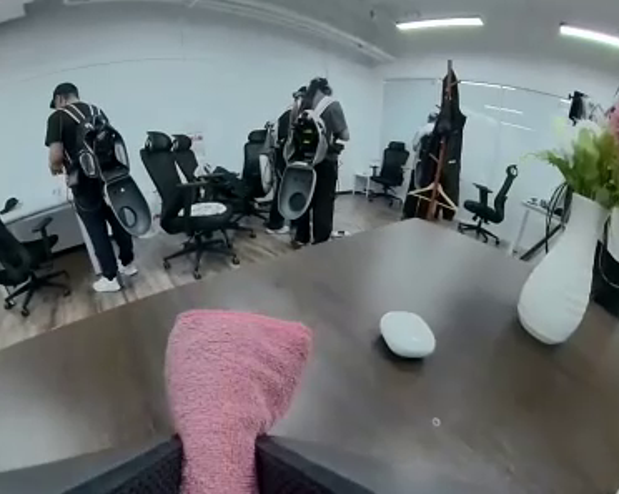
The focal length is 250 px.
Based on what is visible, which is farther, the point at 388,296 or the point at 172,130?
the point at 172,130

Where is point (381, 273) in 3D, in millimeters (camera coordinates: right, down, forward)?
(125, 42, 451)

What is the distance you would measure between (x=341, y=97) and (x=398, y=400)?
4.974 m

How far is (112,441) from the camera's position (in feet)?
0.375

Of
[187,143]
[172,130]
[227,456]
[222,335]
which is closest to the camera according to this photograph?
[227,456]

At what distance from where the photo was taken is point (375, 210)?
4307 millimetres

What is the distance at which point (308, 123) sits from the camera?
205.0 cm

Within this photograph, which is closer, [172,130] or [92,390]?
[92,390]

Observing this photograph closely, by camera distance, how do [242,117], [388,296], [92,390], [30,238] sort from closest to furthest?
[92,390]
[388,296]
[30,238]
[242,117]

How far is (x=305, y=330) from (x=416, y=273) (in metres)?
0.401

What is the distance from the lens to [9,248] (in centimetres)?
93.4

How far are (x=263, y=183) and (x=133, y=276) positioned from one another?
1877mm

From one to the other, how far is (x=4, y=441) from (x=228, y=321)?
25.8 centimetres

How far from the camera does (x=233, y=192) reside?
234.1 cm

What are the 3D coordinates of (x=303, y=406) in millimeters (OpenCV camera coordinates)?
(2, 134, 190)

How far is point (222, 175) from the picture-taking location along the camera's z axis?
88.05 inches

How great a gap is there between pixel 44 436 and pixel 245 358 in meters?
0.218

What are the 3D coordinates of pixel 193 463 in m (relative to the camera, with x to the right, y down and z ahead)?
(-0.038, 0.080, 0.064)

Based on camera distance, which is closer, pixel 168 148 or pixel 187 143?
pixel 168 148

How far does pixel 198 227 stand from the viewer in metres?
1.822

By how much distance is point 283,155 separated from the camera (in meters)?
2.358

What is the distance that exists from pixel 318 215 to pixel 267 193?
1.047 m

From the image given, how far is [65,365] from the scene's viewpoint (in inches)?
6.56
